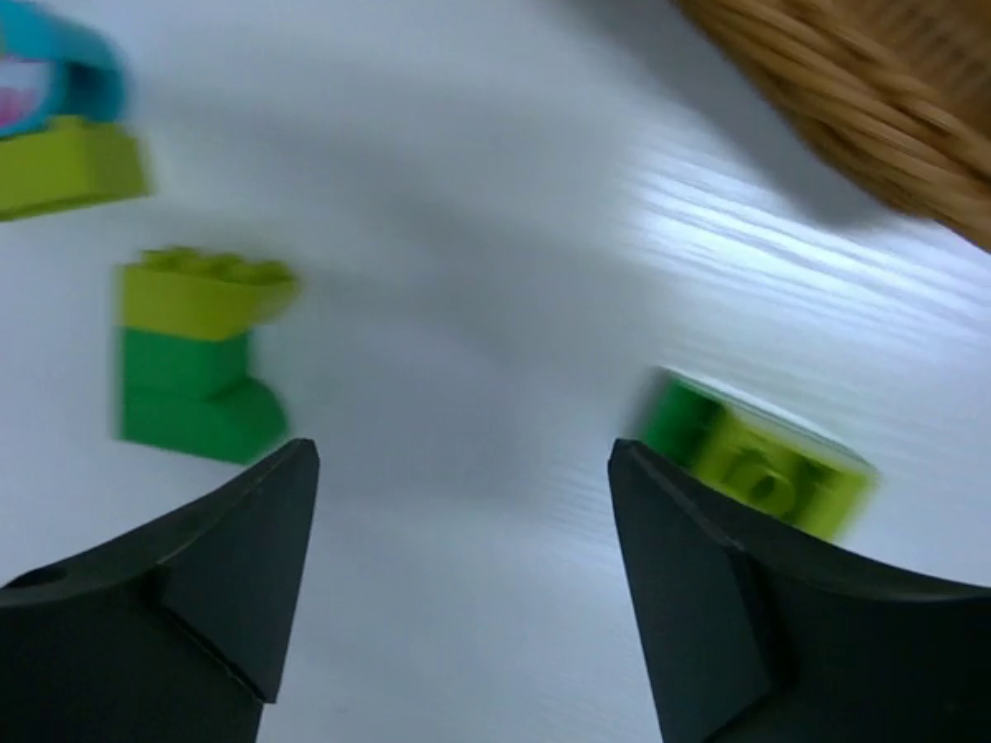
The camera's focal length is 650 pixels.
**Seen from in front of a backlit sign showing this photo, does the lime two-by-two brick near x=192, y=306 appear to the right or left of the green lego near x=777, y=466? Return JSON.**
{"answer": "left"}

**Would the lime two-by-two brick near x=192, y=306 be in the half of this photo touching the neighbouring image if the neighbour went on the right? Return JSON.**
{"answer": "no"}

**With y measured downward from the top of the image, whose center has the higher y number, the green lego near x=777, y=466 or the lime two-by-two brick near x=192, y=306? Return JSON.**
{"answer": "the green lego"}

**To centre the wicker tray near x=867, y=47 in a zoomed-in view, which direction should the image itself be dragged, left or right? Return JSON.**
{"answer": "left"}

